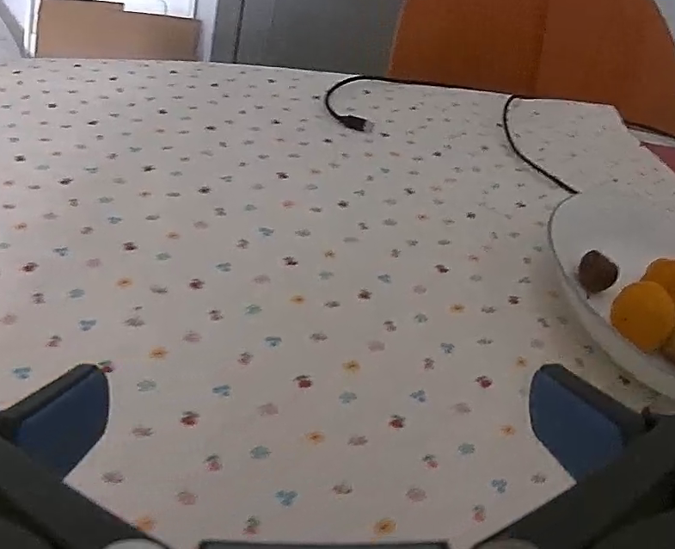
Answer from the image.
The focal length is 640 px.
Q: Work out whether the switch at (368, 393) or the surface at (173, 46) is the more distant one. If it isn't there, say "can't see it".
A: can't see it
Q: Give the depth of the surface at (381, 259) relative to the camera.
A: It's 37.2cm away.
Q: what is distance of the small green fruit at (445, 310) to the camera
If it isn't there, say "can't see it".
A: can't see it
